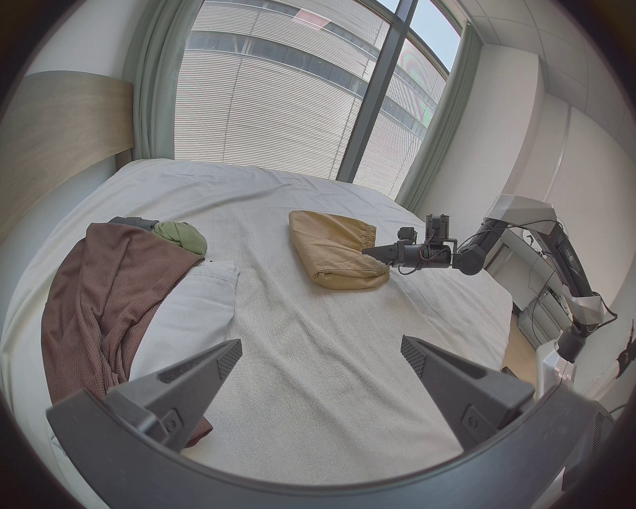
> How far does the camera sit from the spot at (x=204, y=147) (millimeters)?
885 mm
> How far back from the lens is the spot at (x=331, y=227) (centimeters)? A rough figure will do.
48 cm
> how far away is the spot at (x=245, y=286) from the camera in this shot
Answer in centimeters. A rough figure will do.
29 cm
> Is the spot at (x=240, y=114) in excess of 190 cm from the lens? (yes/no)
no
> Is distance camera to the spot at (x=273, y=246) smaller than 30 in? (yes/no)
yes
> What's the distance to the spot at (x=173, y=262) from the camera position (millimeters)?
224 mm
